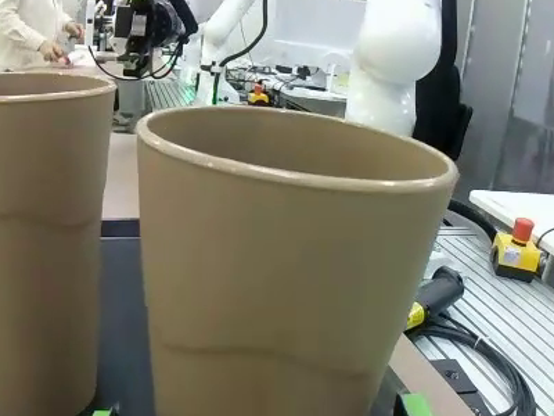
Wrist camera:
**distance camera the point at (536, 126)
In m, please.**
2.755

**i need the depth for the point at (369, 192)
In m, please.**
0.101

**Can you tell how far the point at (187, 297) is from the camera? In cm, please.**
11.8

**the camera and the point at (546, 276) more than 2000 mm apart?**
no

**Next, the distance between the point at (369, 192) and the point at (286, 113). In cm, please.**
7.8

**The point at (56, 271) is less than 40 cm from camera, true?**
yes

